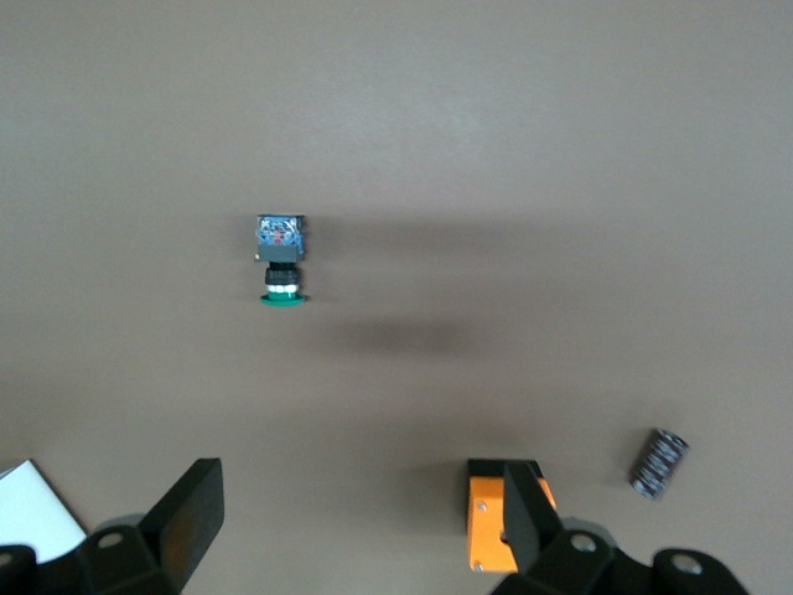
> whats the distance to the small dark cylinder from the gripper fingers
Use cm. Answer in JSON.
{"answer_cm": 39.8}
